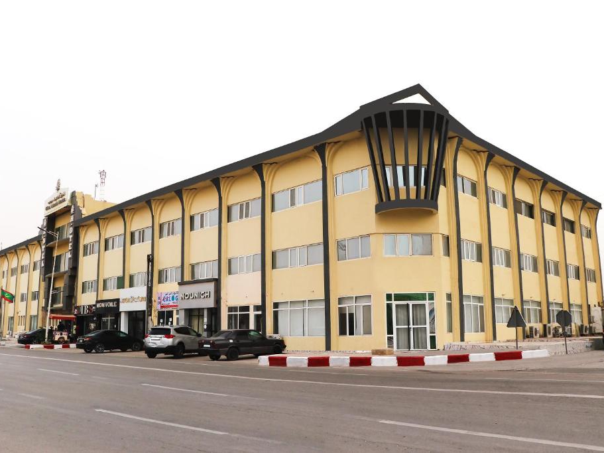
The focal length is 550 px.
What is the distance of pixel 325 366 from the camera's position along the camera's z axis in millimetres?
22438

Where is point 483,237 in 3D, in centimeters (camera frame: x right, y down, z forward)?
(1056, 66, 3235)

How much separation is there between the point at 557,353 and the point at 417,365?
8388 millimetres

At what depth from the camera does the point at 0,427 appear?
29.3 ft

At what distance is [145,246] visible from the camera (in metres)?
45.9

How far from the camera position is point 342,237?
97.9 ft

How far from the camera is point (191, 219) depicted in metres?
41.2

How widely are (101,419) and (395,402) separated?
5.38 m

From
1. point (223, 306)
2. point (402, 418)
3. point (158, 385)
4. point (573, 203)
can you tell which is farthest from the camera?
point (573, 203)

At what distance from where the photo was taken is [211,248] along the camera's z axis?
3865 centimetres

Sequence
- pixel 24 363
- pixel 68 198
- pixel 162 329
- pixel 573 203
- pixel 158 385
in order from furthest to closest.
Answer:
pixel 68 198 → pixel 573 203 → pixel 162 329 → pixel 24 363 → pixel 158 385

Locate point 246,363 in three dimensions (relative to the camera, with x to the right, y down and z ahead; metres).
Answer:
(-2.46, 6.06, 24.48)

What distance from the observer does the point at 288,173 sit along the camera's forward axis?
33.6m

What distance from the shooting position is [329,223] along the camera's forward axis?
3024 centimetres

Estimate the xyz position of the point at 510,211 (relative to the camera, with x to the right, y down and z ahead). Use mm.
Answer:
(13504, -991, 35977)

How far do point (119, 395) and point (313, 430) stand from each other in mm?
6236

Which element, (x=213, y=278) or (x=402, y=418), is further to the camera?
(x=213, y=278)

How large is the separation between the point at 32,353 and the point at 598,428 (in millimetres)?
34503

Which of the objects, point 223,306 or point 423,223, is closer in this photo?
point 423,223

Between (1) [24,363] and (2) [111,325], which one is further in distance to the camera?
(2) [111,325]

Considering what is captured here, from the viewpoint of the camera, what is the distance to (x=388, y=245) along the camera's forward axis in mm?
28159

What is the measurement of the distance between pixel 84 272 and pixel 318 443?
53.1m

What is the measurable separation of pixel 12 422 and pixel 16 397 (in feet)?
11.6
